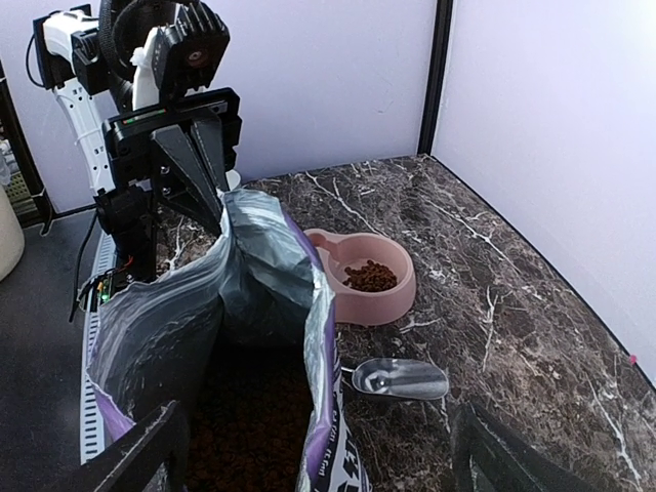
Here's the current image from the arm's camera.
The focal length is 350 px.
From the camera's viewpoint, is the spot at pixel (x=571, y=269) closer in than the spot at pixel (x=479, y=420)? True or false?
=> False
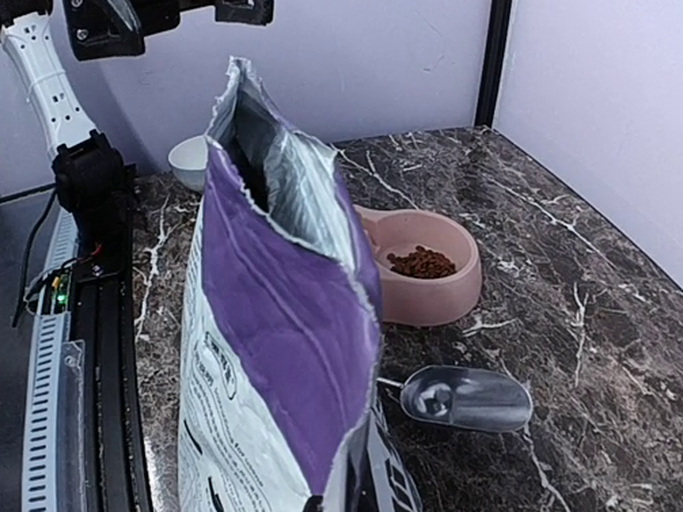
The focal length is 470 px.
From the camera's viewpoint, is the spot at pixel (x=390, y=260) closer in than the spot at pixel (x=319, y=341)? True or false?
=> False
